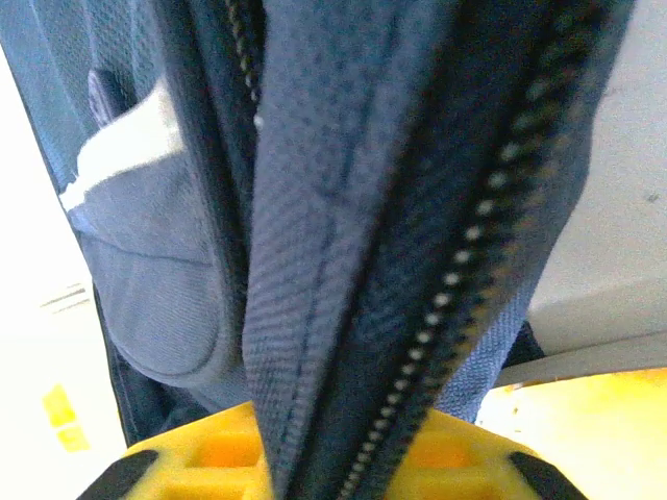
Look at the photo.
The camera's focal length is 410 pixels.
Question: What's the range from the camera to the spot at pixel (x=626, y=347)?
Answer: approx. 0.09 metres

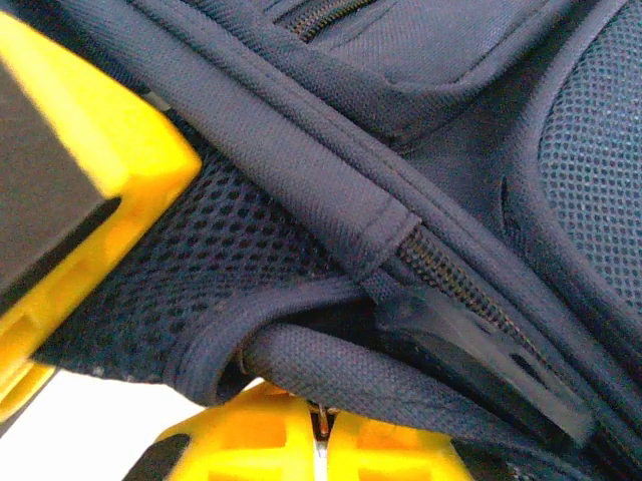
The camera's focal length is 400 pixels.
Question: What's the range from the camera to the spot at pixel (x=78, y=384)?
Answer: approx. 0.18 metres

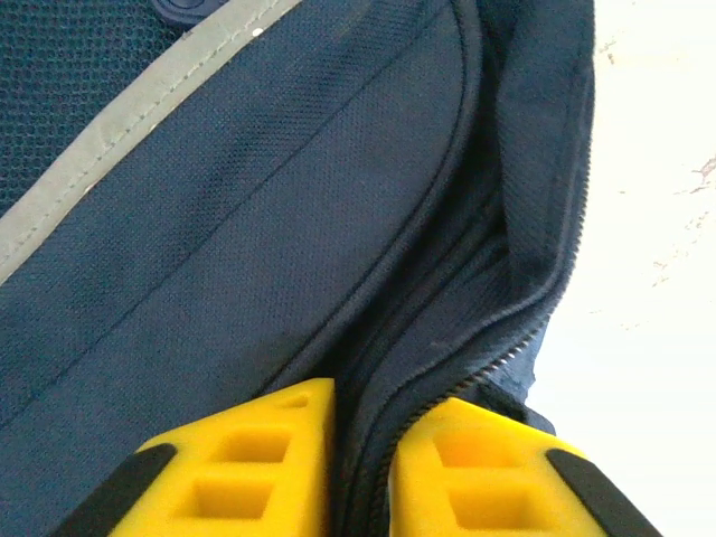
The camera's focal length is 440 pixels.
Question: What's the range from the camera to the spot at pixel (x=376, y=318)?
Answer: approx. 0.10 metres

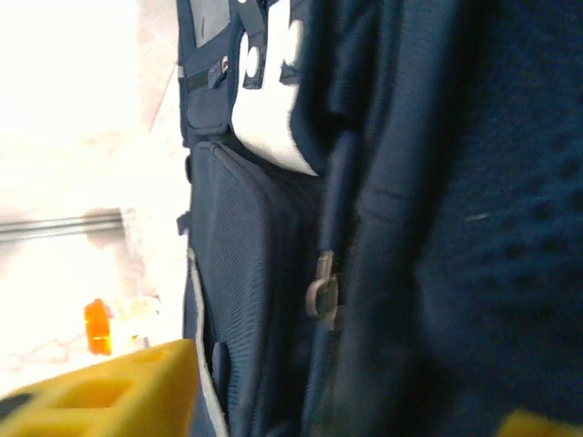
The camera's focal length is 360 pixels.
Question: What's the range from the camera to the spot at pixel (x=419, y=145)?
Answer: approx. 0.07 metres

